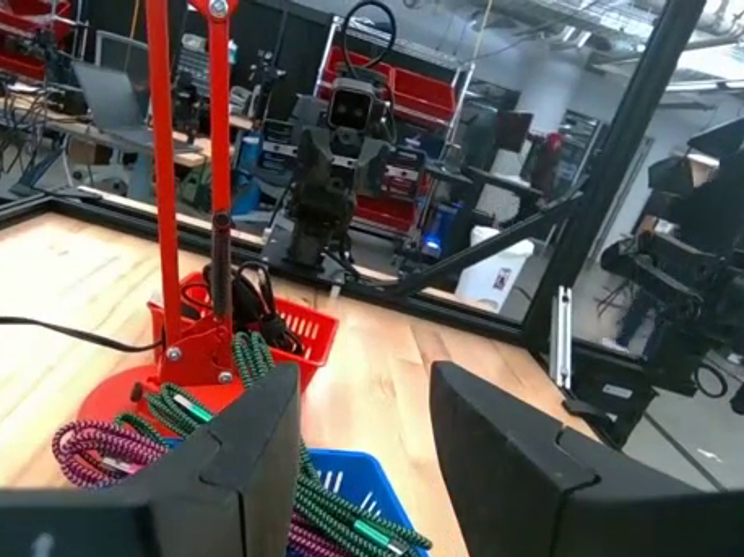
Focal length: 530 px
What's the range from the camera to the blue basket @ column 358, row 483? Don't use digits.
thirty centimetres

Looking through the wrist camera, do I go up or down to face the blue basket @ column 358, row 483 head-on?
down

